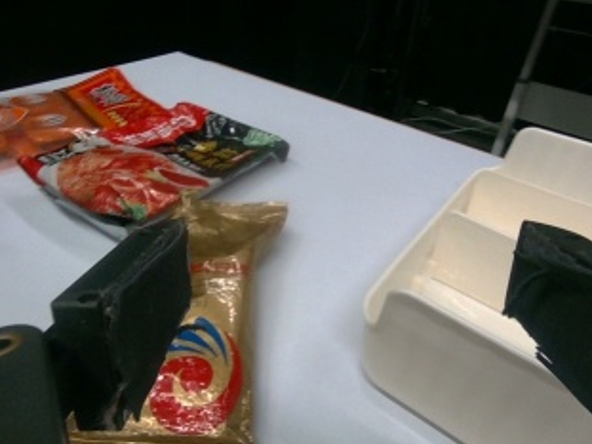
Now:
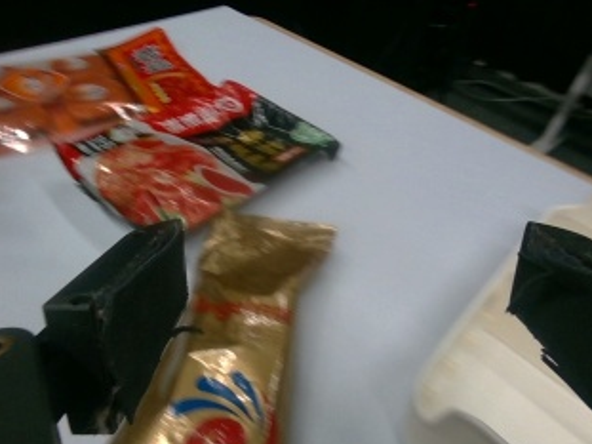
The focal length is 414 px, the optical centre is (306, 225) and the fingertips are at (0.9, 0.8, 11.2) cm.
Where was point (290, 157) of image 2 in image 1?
[242, 157]
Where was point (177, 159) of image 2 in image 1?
[136, 161]
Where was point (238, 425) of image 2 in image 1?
[205, 361]
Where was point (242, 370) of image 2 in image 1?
[205, 316]
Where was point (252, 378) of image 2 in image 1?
[215, 322]
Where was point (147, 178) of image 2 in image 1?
[108, 177]
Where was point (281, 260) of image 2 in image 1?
[238, 233]
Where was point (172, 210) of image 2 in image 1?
[133, 201]
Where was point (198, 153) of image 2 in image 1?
[156, 158]
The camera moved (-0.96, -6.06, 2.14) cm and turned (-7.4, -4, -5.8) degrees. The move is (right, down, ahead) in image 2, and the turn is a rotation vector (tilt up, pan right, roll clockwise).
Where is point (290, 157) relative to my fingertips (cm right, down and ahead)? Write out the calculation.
Same point in image 1: (242, 157)
Lens distortion: small
Corrected for the turn = (242, 157) rotated by (7.4, 4, 5.8) degrees = (280, 97)
Disparity in y = 97 - 157 = -60 px
Pixels from centre = 97 - 225 = -128 px
Depth = (focal length * move down - pixels from centre * move ahead) / disparity = (414 * (-6.06) - (-128) * 2.14) / (-60) = (-2508.84 - (-273.92)) / (-60) = -2234.92 / (-60) = 37.2 cm
Right of the camera = (x - centre x) * depth / focal length = (290 - 306) * 37.2 / 414 = -1.4 cm
Down from the camera = (y - centre y) * depth / focal length = (157 - 225) * 37.2 / 414 = -6.1 cm
Offset = (right, down, depth) - fingertips = (-1.4, -6.1, 37.2) - (0.9, 0.8, 11.2) = (-2.3, -6.9, 26.0) cm
If I closed now, would that point be between the fingertips? no
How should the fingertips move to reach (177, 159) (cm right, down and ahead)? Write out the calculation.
Same point in image 1: (136, 161)
Lens distortion: small
Corrected for the turn = (136, 161) rotated by (7.4, 4, 5.8) degrees = (174, 92)
Disparity in y = 92 - 159 = -67 px
Pixels from centre = 92 - 225 = -133 px
Depth = (focal length * move down - pixels from centre * move ahead) / disparity = (414 * (-6.06) - (-133) * 2.14) / (-67) = (-2508.84 - (-284.62)) / (-67) = -2224.22 / (-67) = 33.2 cm
Right of the camera = (x - centre x) * depth / focal length = (177 - 306) * 33.2 / 414 = -10.3 cm
Down from the camera = (y - centre y) * depth / focal length = (159 - 225) * 33.2 / 414 = -5.3 cm
Offset = (right, down, depth) - fingertips = (-10.3, -5.3, 33.2) - (0.9, 0.8, 11.2) = (-11.2, -6.1, 22.0) cm
If I closed now, would that point be between the fingertips? no
